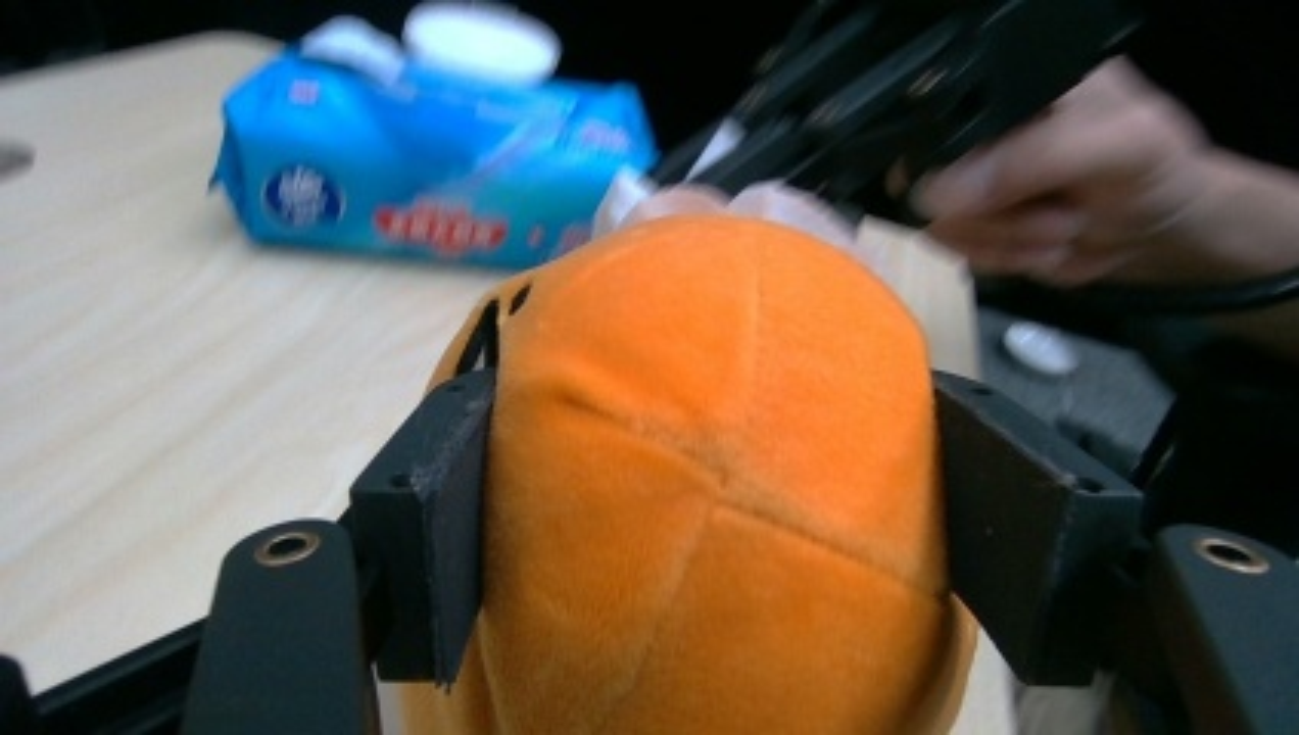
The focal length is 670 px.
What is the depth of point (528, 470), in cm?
8.1
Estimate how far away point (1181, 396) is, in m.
0.325
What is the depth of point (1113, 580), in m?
0.068
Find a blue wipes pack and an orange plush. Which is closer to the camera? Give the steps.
Blue wipes pack: pixel (421, 160), depth: about 29.8 cm
Orange plush: pixel (718, 598), depth: about 7.5 cm
Comparison: 7.5 < 29.8
Closer to the camera: orange plush
